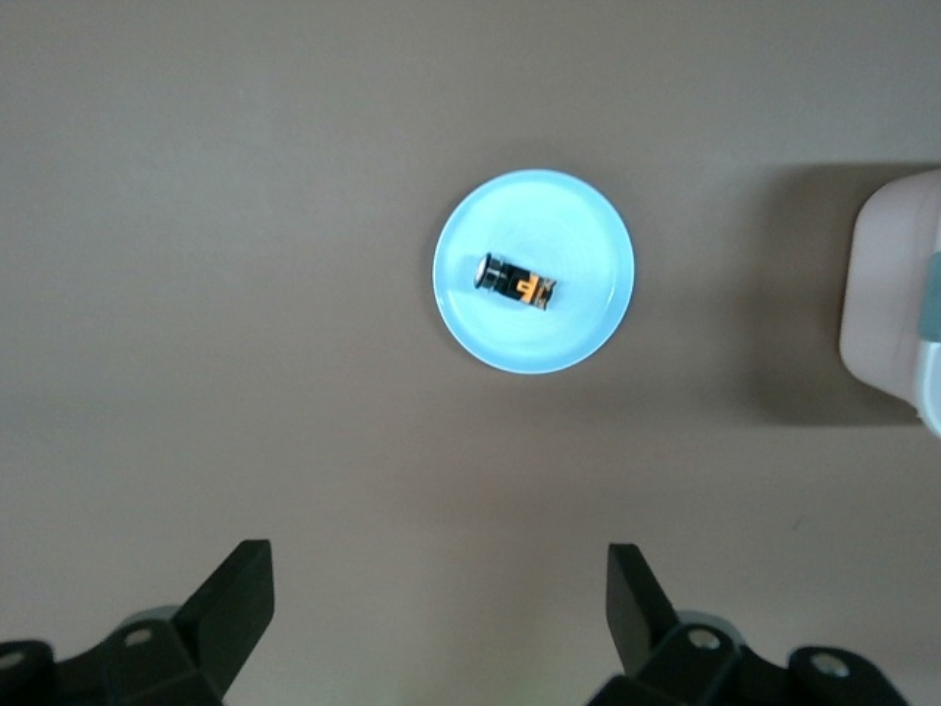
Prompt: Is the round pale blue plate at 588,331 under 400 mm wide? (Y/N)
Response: Y

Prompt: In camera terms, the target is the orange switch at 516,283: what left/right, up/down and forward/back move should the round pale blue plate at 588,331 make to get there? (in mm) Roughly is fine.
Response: 72 mm left, then 41 mm up, then 42 mm back

